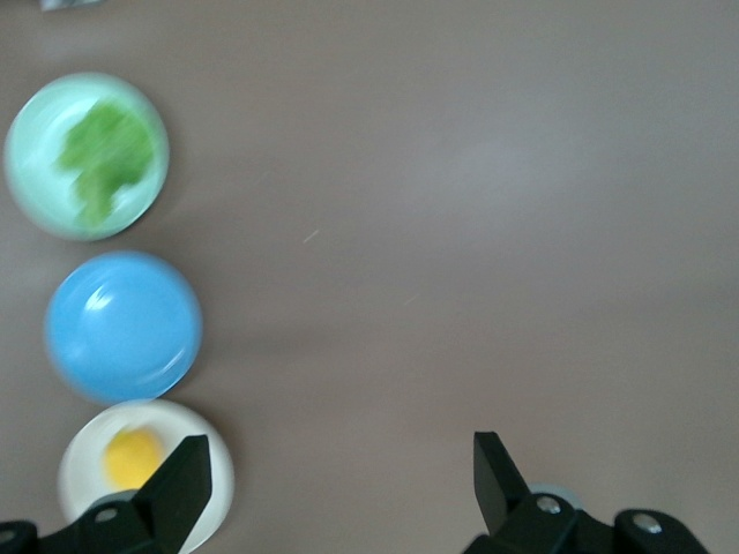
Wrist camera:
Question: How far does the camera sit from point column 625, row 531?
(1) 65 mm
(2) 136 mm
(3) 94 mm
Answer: (3)

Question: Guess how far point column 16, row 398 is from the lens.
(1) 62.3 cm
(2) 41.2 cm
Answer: (1)

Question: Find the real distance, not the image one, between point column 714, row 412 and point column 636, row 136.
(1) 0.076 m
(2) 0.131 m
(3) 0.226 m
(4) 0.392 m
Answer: (4)

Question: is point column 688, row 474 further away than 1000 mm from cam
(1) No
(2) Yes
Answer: (1)

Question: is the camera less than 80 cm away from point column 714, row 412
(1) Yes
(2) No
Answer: (1)

